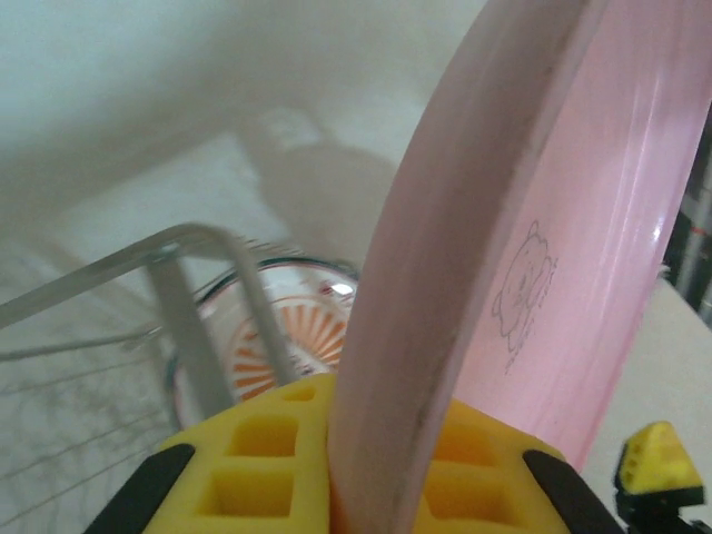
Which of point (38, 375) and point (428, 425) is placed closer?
point (428, 425)

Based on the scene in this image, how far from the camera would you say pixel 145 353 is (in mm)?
687

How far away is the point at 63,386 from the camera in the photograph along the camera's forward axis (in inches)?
21.28

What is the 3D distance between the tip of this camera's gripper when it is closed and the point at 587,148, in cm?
10.9

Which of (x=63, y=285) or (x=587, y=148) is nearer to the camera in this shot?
(x=587, y=148)

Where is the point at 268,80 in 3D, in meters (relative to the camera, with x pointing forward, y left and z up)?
(0.478, 0.095, 0.203)

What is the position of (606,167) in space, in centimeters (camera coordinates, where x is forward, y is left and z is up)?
(15.2, -8.9, 3.4)

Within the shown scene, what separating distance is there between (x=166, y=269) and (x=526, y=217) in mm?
235

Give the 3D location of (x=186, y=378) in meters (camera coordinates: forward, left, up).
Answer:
(0.284, 0.110, -0.074)

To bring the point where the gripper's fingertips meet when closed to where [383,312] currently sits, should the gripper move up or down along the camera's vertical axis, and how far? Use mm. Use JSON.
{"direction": "up", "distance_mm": 24}

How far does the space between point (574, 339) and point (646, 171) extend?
0.235ft

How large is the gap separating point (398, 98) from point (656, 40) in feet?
1.348

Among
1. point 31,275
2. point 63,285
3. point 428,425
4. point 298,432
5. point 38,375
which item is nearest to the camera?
point 428,425

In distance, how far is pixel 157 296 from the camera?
0.287 metres

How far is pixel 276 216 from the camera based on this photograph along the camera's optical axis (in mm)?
618

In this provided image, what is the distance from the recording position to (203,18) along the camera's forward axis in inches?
16.69

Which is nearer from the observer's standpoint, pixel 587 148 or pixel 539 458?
pixel 539 458

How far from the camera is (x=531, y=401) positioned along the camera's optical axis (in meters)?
0.163

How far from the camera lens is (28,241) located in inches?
22.82

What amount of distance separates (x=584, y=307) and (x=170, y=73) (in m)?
0.457

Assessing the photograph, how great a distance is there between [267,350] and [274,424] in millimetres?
186

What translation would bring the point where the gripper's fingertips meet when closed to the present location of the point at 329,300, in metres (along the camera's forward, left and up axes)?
(0.251, 0.020, 0.001)

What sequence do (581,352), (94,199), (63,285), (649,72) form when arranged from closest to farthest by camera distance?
(649,72), (581,352), (63,285), (94,199)

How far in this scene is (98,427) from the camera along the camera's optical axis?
58.5 centimetres

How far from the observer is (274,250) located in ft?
2.188

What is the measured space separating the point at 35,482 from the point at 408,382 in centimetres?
58.5

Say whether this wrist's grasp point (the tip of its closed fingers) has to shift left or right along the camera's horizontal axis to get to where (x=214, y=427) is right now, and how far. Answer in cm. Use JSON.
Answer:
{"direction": "left", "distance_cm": 2.4}
